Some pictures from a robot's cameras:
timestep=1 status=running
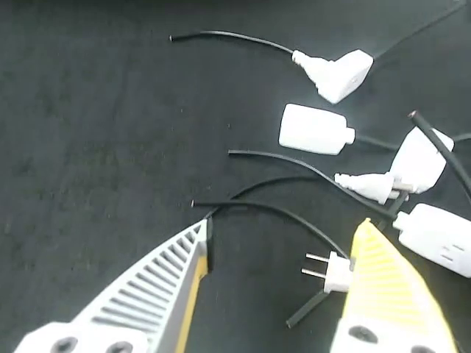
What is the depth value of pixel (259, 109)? The camera is 285 millimeters from pixel (259, 109).
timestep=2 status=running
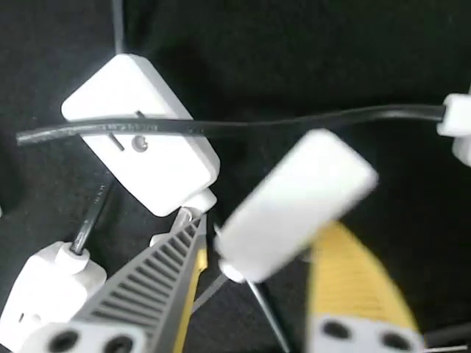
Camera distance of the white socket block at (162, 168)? 106 millimeters, roughly.
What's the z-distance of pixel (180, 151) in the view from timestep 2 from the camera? 104 millimeters or so.
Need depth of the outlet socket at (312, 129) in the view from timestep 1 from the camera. The depth is 254 millimeters.
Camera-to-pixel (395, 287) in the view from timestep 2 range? Approximately 122 millimeters.
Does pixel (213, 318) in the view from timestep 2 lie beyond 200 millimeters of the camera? No.
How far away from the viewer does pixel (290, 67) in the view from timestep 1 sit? It's roughly 314 millimeters from the lens.
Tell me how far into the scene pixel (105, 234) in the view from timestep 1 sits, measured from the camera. 218 millimeters from the camera.
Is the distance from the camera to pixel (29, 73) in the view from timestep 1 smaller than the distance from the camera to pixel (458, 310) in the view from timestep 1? No.
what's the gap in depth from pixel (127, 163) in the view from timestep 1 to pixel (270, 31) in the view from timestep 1 That's about 91 millimeters.
